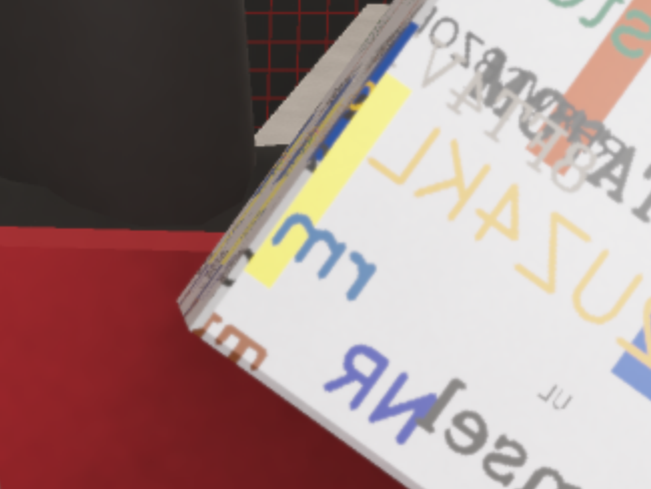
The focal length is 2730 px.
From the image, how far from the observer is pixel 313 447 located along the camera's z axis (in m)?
0.423

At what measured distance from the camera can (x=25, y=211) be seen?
57.2 centimetres

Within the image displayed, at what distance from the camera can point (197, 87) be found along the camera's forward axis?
585 millimetres

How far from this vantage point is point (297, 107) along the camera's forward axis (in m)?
1.402

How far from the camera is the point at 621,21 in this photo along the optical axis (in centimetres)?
23.9

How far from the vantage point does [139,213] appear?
1.898 feet

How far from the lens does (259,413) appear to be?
0.422m

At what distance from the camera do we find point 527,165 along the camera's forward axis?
0.238 metres

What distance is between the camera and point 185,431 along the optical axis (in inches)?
16.62
